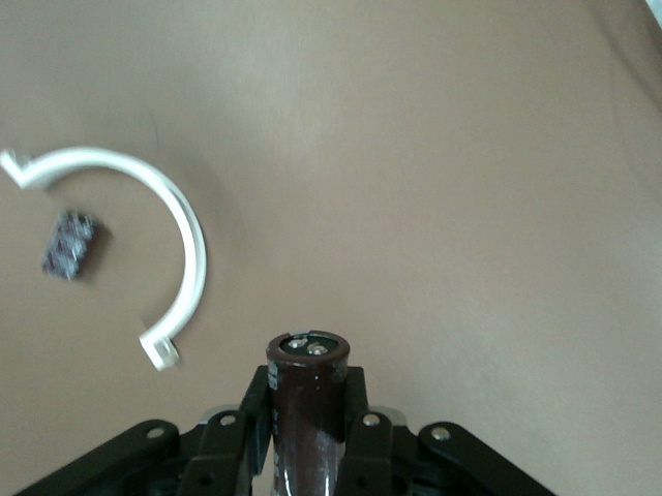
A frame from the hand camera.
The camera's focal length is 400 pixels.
Input: What's the depth of the small black component at pixel (69, 244) in this frame? No need to be exact. Tell me briefly.
Output: It's about 30 cm away.
Input: How far does the dark brown capacitor at pixel (307, 408) sit from the surface at (597, 123)? No need to be exact. Tell me briefly.
Output: The distance is about 31 cm.
Input: Please compute the straight-line distance between the small black component at pixel (69, 244) and the surface at (61, 408). No need to be exact. Tell me briefly.
Output: They're about 15 cm apart.
Input: What's the z-distance of the dark brown capacitor at pixel (307, 408) from the camera? No need to be exact. Tell me briefly.
Output: 14 cm from the camera.
